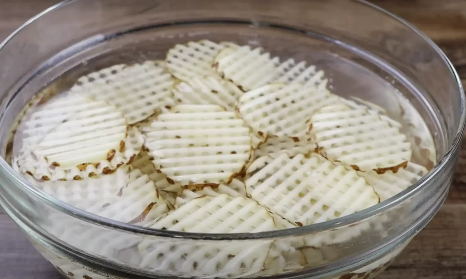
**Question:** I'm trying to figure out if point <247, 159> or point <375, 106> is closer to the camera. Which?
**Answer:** point <247, 159>

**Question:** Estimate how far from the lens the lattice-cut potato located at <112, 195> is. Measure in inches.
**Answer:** about 14.3 inches

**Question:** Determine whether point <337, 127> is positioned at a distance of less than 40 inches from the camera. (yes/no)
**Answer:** yes

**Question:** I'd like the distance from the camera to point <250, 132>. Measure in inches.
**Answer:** about 15.8 inches

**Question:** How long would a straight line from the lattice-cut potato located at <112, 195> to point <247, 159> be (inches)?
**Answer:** about 2.7 inches

